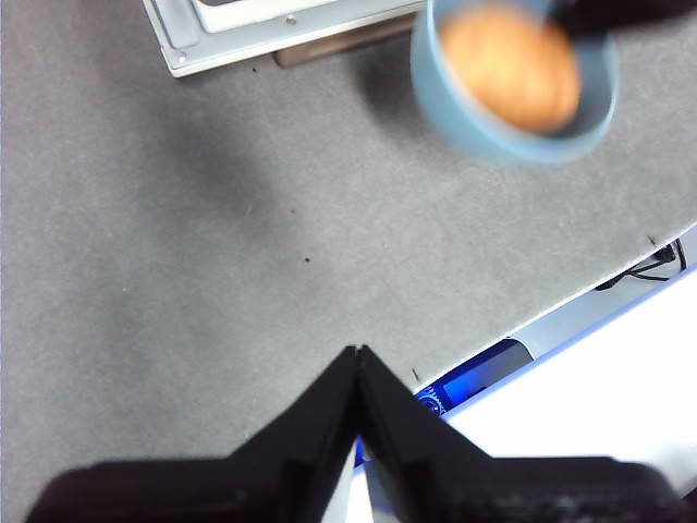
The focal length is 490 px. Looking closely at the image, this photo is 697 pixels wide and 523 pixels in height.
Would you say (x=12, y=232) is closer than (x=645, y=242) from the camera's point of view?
Yes

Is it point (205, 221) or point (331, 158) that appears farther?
point (331, 158)

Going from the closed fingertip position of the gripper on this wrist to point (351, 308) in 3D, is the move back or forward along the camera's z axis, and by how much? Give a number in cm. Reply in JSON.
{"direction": "forward", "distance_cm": 21.4}

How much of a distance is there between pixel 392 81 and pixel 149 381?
0.273m

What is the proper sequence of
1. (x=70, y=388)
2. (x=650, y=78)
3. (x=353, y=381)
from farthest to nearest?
(x=650, y=78)
(x=70, y=388)
(x=353, y=381)

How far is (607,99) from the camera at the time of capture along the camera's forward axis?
285 mm

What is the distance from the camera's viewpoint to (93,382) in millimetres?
302

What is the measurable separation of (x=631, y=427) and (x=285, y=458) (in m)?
0.361

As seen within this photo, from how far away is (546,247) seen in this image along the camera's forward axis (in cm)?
37.1

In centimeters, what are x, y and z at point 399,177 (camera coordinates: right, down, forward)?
(3.1, -6.3, 36.4)

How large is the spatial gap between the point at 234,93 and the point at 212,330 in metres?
0.170

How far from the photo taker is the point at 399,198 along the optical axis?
1.182 ft

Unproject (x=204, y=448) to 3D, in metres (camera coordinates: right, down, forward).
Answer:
(-0.093, 0.114, 0.304)

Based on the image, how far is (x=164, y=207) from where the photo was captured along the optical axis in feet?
1.086

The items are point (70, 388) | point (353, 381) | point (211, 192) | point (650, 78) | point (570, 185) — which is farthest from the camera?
point (650, 78)

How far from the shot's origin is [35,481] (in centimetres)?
28.6

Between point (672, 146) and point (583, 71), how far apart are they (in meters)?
0.170

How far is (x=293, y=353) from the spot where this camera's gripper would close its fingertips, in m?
0.208

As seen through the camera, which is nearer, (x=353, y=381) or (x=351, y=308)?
(x=353, y=381)

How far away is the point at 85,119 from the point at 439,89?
0.782ft

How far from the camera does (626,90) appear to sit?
41.4 centimetres

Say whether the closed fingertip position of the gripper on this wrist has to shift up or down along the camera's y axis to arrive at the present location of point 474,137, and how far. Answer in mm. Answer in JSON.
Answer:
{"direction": "up", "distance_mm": 97}

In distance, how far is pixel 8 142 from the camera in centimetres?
32.3

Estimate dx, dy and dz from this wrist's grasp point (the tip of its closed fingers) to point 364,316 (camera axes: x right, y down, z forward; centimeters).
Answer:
(0.4, 0.8, 21.5)

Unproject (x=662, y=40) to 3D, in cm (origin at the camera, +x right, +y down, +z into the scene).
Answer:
(26.8, -19.4, 43.3)

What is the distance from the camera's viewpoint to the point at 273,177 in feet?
1.141

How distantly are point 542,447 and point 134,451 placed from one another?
0.874 feet
